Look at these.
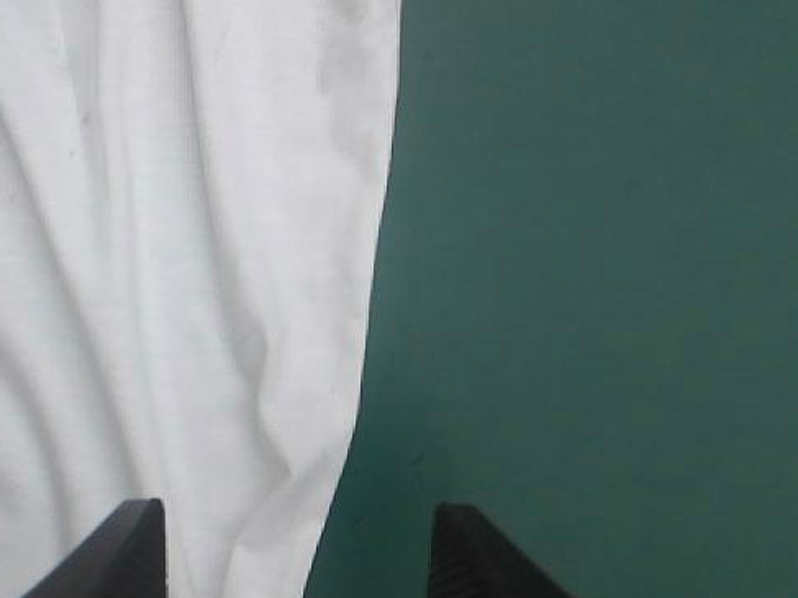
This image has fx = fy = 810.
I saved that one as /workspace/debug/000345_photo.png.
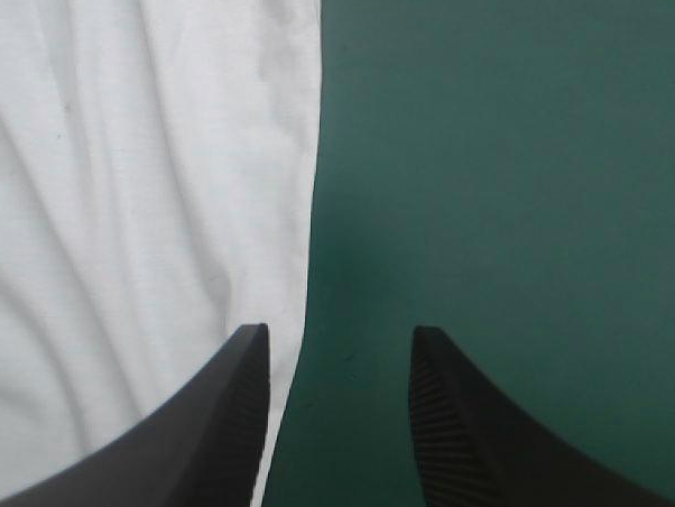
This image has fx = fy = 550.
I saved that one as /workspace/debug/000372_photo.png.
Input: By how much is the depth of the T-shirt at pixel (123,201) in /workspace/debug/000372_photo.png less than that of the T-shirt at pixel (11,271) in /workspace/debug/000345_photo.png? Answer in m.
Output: 0.043
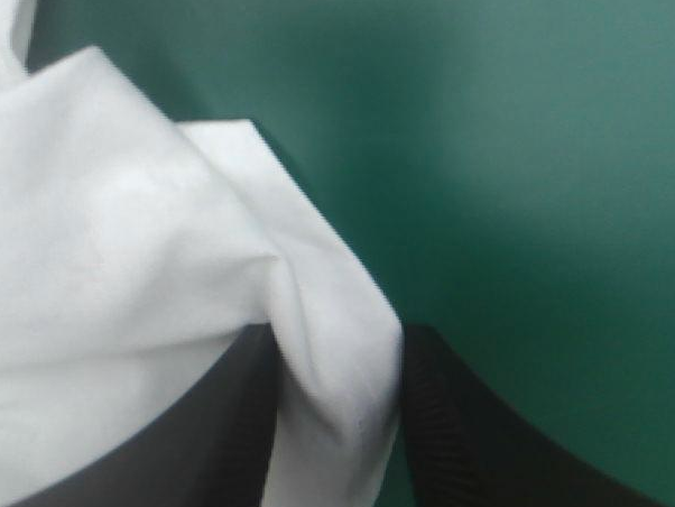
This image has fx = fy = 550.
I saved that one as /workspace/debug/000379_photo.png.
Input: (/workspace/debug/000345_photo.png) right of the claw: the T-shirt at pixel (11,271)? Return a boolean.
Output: False
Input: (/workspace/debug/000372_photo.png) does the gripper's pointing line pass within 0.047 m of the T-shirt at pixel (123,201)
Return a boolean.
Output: False
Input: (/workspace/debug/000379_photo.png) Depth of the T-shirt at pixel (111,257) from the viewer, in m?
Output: 0.111
